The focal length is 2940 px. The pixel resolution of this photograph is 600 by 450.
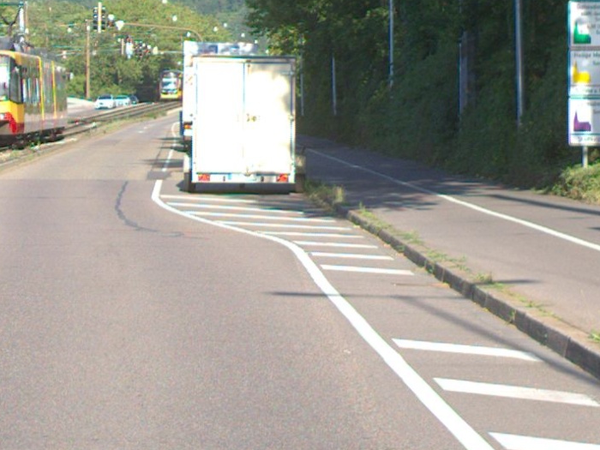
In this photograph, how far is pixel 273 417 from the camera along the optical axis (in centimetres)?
1513

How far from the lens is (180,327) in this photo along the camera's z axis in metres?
21.2

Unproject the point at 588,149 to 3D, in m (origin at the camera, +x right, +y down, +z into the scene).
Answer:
(4.84, -1.25, 49.49)

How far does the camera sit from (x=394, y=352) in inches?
757

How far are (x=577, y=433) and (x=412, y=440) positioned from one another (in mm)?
885

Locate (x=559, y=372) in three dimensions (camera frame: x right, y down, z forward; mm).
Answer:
(1571, 884, 17934)

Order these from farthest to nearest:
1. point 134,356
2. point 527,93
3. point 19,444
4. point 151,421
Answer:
point 527,93 → point 134,356 → point 151,421 → point 19,444

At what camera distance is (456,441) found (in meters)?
14.1

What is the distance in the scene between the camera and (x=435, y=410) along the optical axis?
51.1 ft

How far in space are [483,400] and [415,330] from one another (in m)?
5.18

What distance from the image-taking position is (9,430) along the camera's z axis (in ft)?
46.2

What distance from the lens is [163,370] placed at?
1760 centimetres

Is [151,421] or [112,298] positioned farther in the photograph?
[112,298]

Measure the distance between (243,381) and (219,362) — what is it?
140 cm

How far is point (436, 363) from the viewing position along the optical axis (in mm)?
18568

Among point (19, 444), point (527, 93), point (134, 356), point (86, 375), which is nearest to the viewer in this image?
point (19, 444)

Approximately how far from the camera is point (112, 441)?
1377 centimetres

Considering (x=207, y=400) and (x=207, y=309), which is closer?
(x=207, y=400)

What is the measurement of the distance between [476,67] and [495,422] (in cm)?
5834

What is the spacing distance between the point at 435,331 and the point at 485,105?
49.5m

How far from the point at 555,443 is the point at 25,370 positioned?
438 centimetres

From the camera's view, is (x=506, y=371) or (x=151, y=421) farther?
(x=506, y=371)

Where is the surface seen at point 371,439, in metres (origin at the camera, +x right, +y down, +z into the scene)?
(0.34, 1.01, 14.05)
